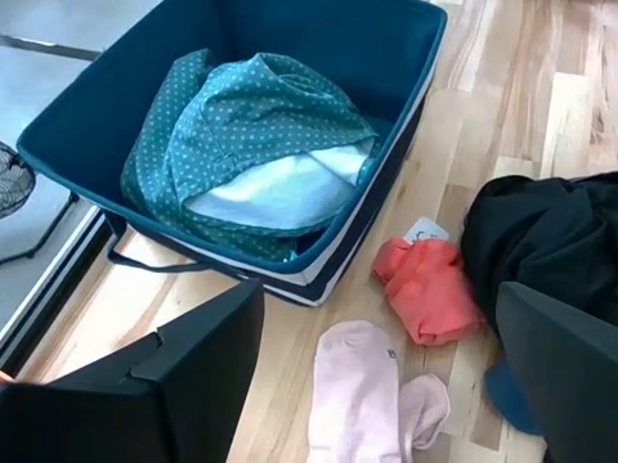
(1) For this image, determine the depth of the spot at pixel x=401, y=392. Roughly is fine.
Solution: 0.32 meters
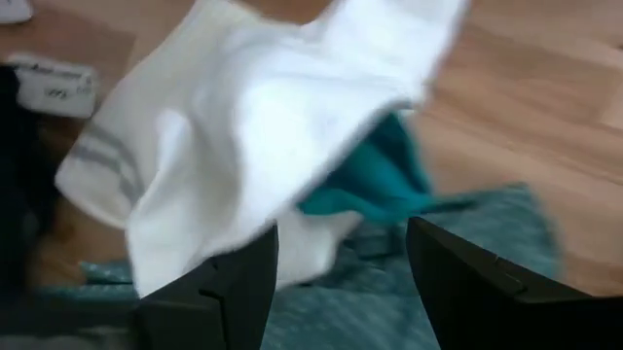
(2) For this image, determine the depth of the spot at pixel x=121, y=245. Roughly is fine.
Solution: 0.23 meters
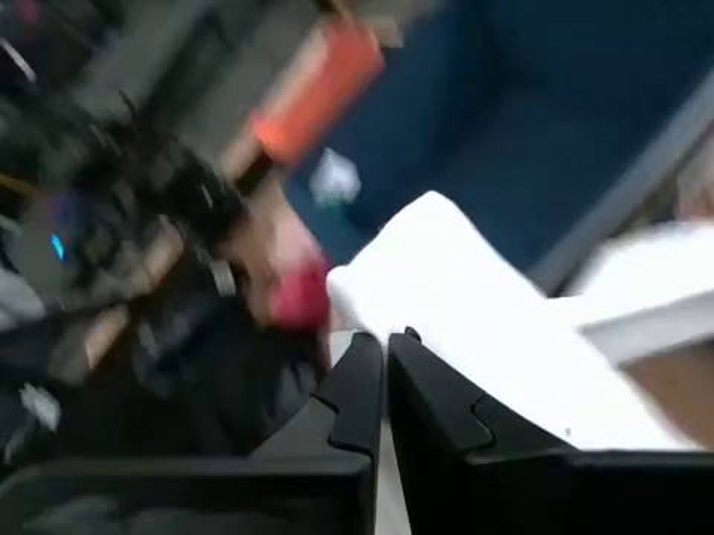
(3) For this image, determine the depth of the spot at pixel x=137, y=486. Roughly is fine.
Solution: 0.03 meters
